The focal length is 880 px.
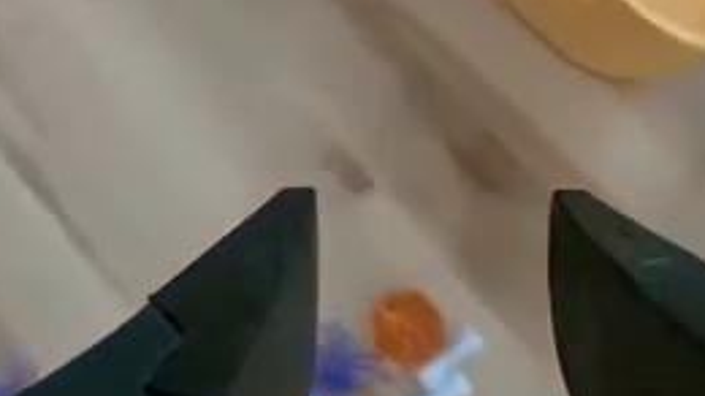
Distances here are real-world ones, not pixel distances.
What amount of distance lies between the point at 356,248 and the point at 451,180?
0.134 ft

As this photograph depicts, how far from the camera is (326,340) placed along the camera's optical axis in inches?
11.56

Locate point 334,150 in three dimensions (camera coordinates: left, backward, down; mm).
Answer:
(6, -305, -17)

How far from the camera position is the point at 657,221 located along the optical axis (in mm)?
312

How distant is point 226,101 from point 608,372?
232 millimetres

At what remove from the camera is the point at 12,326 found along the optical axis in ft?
0.94

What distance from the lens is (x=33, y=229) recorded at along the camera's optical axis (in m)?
0.29

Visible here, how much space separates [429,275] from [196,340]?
0.23 m

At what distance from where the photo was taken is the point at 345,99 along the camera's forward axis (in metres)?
0.31

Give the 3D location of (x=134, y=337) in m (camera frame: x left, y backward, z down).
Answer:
(0.017, -0.070, 0.011)

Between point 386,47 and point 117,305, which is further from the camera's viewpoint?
point 386,47

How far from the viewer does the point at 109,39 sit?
0.997ft

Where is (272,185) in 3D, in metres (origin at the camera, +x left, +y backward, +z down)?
(0.027, -0.301, -0.005)

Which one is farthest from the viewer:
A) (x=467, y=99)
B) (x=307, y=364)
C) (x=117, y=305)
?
(x=467, y=99)

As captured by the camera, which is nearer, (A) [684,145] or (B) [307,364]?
(B) [307,364]

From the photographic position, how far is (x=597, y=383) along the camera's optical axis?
3.61 inches

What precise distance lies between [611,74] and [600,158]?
0.03 metres

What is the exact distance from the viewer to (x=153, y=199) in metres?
0.30

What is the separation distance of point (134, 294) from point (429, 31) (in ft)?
0.45

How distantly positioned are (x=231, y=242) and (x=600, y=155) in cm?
24.8

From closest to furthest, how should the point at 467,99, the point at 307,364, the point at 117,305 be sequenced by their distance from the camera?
the point at 307,364 < the point at 117,305 < the point at 467,99

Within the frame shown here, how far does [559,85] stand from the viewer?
12.50 inches
